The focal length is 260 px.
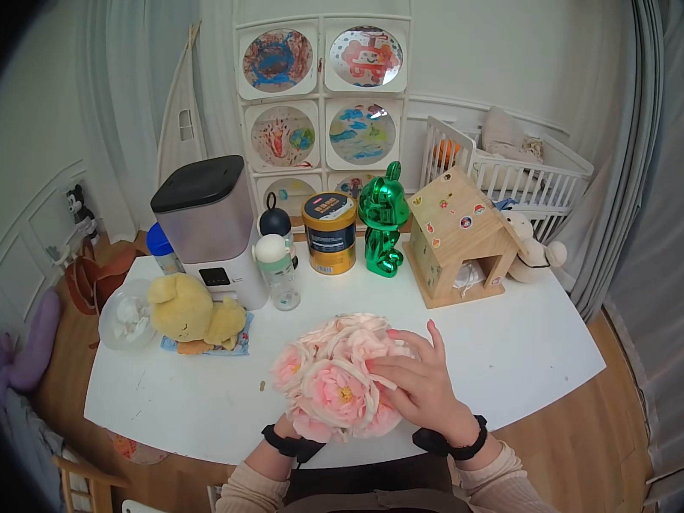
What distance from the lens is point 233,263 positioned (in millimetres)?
503

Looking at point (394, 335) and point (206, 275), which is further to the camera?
point (206, 275)

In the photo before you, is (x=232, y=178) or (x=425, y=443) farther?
(x=232, y=178)

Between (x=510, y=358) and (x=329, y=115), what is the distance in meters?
1.491

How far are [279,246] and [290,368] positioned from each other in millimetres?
252

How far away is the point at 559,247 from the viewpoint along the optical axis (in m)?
0.524

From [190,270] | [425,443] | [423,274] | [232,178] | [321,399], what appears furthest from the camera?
[423,274]

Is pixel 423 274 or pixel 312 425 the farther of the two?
pixel 423 274

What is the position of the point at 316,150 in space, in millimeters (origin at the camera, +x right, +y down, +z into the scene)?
(-169, -656, 1546)

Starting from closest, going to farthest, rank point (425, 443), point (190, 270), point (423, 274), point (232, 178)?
1. point (425, 443)
2. point (232, 178)
3. point (190, 270)
4. point (423, 274)

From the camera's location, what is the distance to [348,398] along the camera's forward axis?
0.247 m

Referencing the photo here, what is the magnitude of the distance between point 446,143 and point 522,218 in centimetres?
90.4

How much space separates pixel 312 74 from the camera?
1201 millimetres

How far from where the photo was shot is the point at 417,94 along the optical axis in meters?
1.300

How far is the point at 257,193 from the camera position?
1.764m

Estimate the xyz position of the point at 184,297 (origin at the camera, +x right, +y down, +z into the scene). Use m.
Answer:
(-0.286, 0.075, 0.413)

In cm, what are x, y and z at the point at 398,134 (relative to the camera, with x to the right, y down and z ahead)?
(33.7, -75.4, 148.6)

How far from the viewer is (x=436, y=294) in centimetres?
58.6

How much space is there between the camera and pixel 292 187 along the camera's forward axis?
1.778 meters

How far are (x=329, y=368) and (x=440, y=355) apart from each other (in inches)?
5.20

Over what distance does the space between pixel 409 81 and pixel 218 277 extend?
1.425 meters

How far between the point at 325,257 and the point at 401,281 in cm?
20.0

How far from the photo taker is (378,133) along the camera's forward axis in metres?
1.477
